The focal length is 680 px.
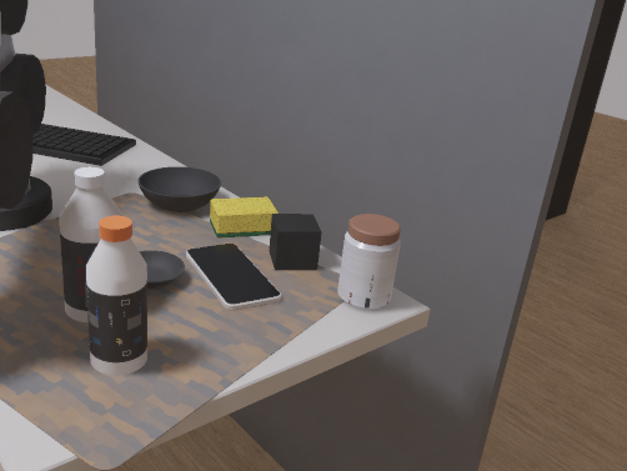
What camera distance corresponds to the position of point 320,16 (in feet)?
3.690

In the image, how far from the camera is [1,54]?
0.822m

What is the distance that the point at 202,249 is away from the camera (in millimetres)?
894

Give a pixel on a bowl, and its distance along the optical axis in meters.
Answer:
(179,186), 1.072 meters

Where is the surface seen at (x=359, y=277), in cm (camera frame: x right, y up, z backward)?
(5.2, -4.9, -79.3)

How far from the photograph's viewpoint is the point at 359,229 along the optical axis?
0.777 m

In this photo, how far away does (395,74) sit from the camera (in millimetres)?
1034

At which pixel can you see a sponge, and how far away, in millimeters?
[241, 216], 944 millimeters

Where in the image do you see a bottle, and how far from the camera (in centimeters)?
[116, 300], 61.5 centimeters

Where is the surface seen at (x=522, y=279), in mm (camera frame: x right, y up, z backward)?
(282, -59, -950)

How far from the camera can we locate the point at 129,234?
611mm

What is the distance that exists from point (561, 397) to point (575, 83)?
1258mm

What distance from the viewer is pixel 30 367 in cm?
64.5

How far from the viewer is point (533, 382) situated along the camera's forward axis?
1.925 metres

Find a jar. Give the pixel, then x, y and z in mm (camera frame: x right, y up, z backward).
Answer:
(369, 261), at (63, -30, -781)
